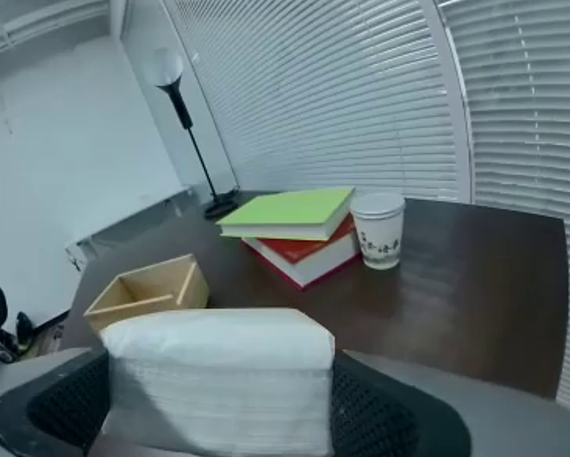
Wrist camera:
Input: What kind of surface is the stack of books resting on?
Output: The books are resting on a dark brown tabletop.
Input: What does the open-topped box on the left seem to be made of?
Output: The box seems to be made of light-coloured wood.
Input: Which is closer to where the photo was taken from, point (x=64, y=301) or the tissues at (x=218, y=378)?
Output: the tissues at (x=218, y=378)
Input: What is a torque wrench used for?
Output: A torque wrench is used to tighten a bolt or nut to a specific torque.
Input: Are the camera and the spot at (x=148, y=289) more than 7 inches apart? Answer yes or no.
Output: yes
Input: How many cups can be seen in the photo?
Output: One
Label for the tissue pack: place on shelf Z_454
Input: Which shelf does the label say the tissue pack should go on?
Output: Shelf Z_454
